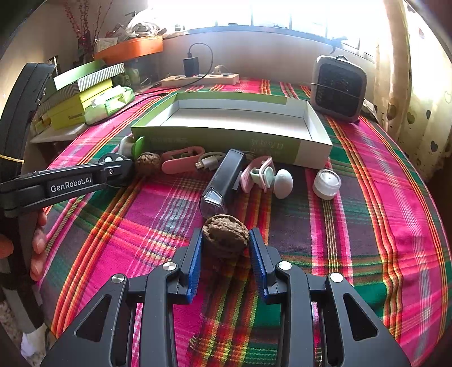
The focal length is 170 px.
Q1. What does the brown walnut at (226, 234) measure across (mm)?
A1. 29 millimeters.

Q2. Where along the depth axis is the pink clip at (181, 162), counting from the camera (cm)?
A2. 17.1 centimeters.

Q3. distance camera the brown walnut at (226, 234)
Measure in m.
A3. 0.103 meters.

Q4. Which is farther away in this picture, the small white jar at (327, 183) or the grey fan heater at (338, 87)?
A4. The grey fan heater.

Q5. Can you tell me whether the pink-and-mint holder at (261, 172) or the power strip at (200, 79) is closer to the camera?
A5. The pink-and-mint holder.

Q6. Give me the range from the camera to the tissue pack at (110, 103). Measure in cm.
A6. 31.7 centimeters.

